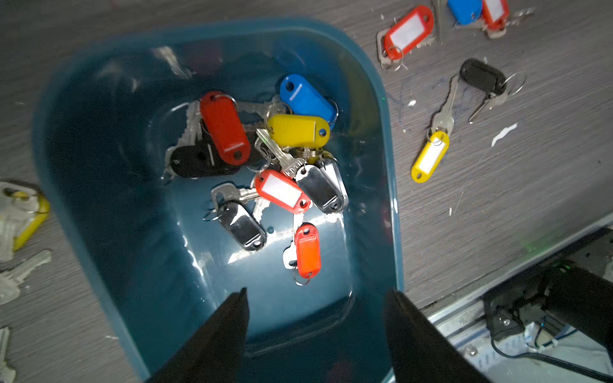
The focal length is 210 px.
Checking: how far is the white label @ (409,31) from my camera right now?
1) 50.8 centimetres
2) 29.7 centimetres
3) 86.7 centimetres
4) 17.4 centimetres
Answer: 4)
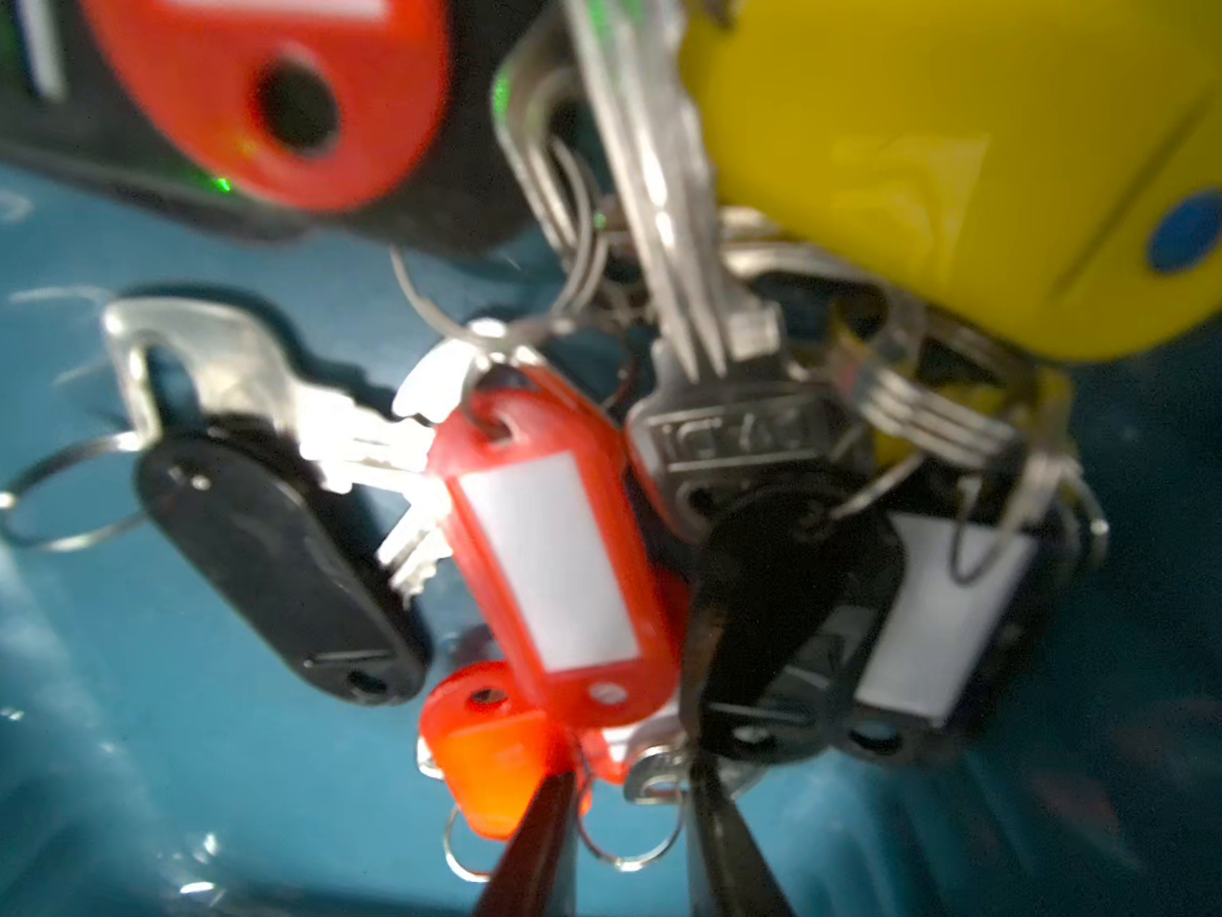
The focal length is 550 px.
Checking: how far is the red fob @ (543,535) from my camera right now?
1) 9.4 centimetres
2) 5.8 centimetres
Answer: 2)
